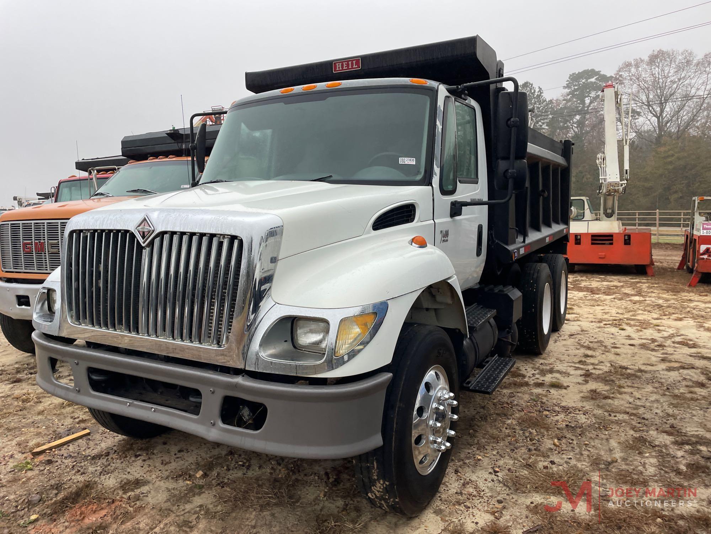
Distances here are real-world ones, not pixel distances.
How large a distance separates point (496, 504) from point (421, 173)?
2130 mm

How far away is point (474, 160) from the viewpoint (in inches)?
175

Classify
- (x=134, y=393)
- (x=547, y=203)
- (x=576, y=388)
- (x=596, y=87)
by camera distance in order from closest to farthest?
1. (x=134, y=393)
2. (x=576, y=388)
3. (x=547, y=203)
4. (x=596, y=87)

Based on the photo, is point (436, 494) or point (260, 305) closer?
point (260, 305)

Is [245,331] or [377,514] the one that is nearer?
[245,331]

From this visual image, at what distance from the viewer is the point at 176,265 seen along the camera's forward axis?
8.63 ft

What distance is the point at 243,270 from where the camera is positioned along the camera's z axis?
245 centimetres

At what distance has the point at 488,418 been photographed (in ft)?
14.8

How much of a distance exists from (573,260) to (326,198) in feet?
41.5

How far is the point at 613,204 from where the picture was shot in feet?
51.5

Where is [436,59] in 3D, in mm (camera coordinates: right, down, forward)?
(642, -1643, 4230)

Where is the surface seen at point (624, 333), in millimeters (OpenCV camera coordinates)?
(3795, 942, 7535)

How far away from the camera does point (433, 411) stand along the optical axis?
121 inches

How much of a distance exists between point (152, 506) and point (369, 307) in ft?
6.37

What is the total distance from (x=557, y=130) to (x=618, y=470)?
5859 centimetres

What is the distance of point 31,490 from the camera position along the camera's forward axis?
3.42 metres

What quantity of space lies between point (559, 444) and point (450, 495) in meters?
1.17

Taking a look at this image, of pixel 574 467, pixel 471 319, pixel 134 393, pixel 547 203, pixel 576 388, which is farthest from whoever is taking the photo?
pixel 547 203

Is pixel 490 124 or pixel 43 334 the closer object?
pixel 43 334

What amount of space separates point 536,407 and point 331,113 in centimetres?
311

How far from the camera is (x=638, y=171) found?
39.9m

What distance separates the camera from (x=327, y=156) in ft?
12.1

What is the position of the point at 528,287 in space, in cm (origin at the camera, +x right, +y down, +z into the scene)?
(203, 24, 627)
